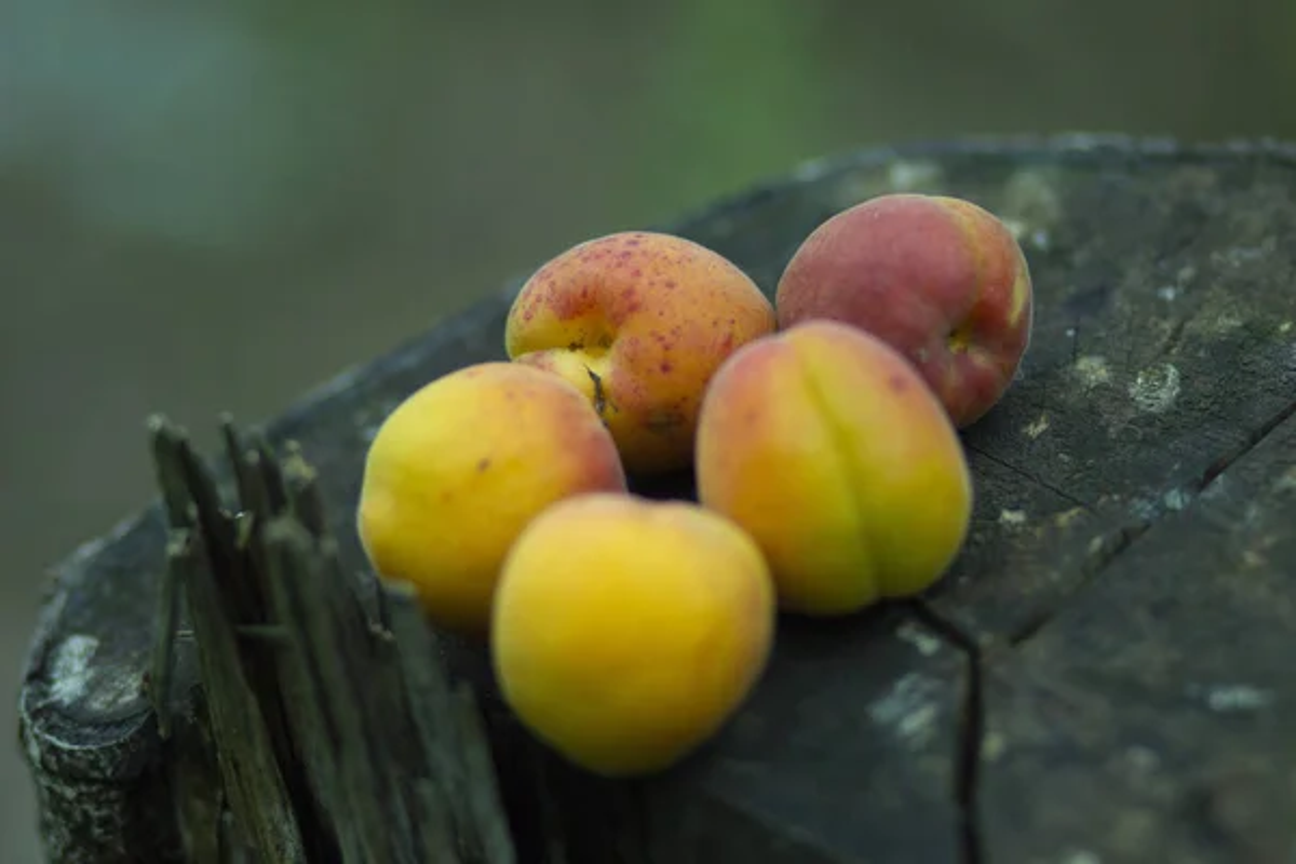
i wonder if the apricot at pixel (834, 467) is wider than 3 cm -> yes
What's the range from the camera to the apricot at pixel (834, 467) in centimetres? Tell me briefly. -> Roughly 33.2 cm.
